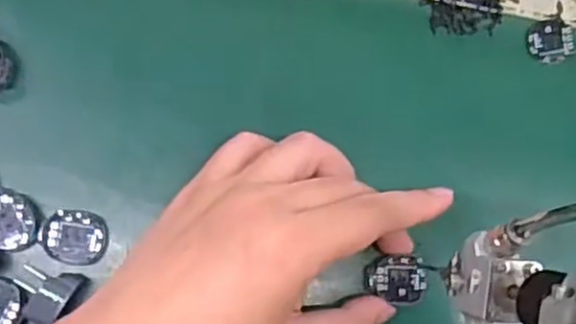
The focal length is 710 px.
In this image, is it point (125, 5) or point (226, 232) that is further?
point (125, 5)

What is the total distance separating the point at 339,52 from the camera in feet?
1.207

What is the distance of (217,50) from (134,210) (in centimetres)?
8.8

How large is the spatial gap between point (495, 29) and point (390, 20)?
0.056 m

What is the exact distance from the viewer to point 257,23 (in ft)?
1.190

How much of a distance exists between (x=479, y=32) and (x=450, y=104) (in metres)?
0.039

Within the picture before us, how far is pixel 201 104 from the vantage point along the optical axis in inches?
14.05

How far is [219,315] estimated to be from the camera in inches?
10.86

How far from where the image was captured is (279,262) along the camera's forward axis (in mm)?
279

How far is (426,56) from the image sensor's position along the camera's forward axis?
1.226 feet

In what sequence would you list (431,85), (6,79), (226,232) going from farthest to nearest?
(431,85), (6,79), (226,232)

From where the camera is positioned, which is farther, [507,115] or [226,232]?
[507,115]

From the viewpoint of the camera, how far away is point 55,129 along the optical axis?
0.348 metres

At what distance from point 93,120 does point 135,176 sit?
3.4 centimetres

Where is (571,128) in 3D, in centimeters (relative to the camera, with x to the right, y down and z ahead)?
(15.0, -1.7, 37.8)

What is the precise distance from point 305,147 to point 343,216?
46mm

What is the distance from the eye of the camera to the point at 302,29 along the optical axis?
0.365m

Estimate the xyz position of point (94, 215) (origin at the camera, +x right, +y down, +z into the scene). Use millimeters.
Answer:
(-92, 26, 341)

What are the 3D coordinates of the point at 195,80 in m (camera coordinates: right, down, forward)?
(-0.046, -0.040, 0.358)

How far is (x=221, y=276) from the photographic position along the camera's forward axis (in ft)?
0.924

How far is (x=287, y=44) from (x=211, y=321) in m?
0.152

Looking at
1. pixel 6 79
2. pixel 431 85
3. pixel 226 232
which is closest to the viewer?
pixel 226 232

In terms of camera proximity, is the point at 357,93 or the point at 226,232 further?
the point at 357,93
